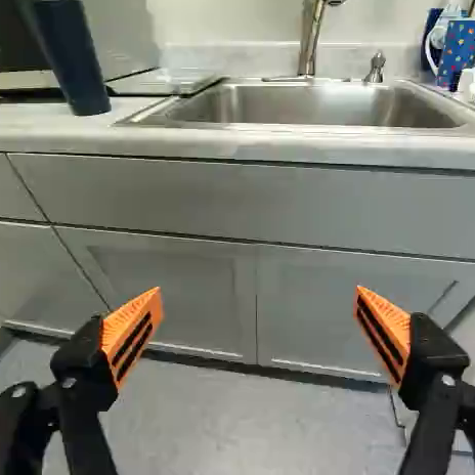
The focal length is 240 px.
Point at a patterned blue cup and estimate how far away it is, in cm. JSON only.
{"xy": [461, 50], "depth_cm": 53.9}
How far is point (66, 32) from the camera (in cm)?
35.8
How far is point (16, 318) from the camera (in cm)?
81.9
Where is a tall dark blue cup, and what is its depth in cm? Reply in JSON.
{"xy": [71, 56], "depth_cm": 38.0}
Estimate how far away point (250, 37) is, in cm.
73.3
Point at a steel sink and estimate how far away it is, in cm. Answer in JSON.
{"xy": [329, 106], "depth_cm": 67.8}
